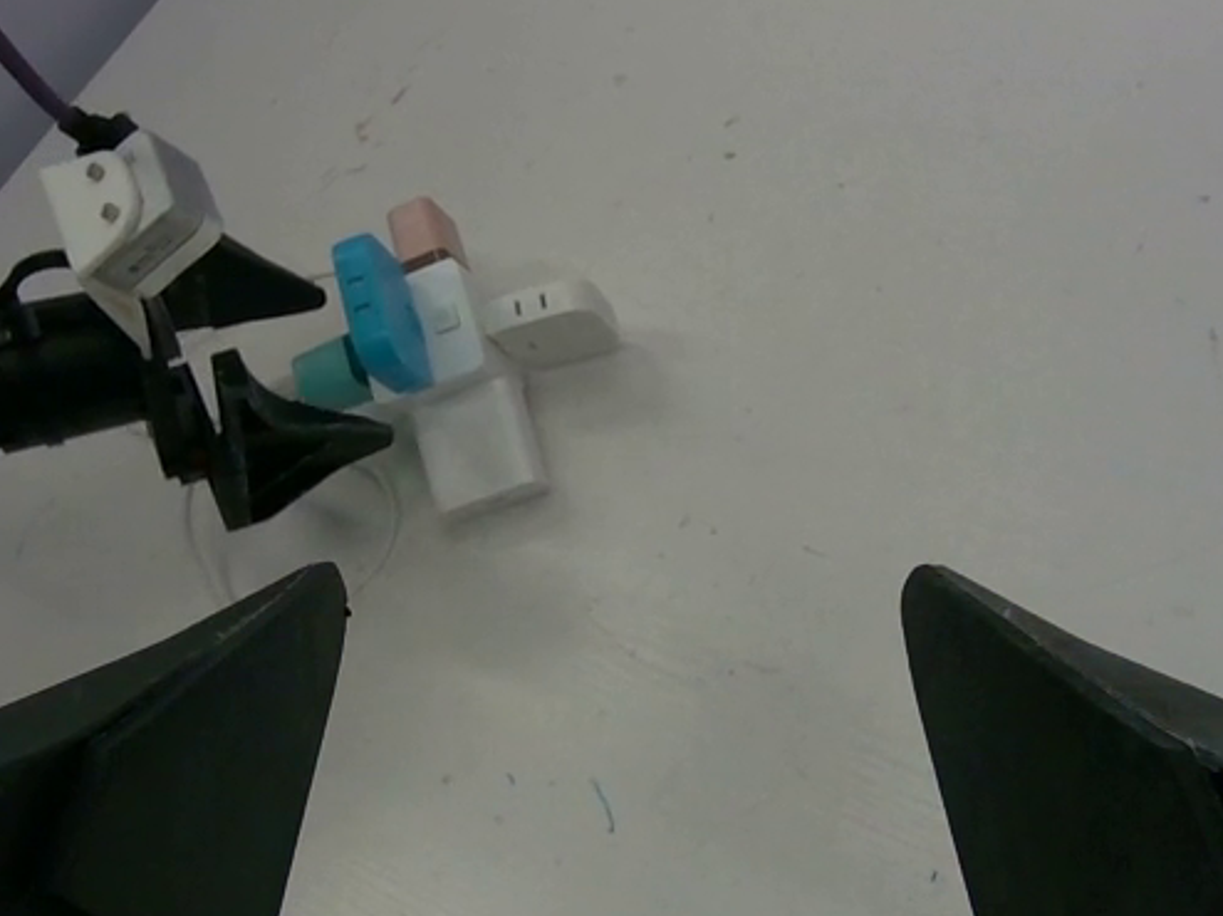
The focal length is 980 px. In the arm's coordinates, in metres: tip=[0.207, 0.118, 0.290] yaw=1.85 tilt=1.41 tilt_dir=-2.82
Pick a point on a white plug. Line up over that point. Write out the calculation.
White plug: at (548, 325)
Going straight down, the gripper lands at: (819, 860)
Offset right in the picture ~ -0.099 m
Offset up in the picture ~ 0.233 m
Picture right, in the arm's axes = (cos(yaw), sin(yaw)) = (cos(1.85), sin(1.85)) = (-0.276, 0.961)
Picture up, in the arm's axes = (-sin(yaw), cos(yaw)) = (-0.961, -0.276)
Move = offset right * picture right + offset up * picture up = -0.099 * (-0.276, 0.961) + 0.233 * (-0.961, -0.276) = (-0.197, -0.159) m
New position = tip + move = (0.207, 0.118) + (-0.197, -0.159) = (0.010, -0.041) m
Distance to move = sqrt((-0.197)**2 + (-0.159)**2) = 0.253 m
Lined up to begin with (within 0.02 m)? 0.253 >= 0.02, so no
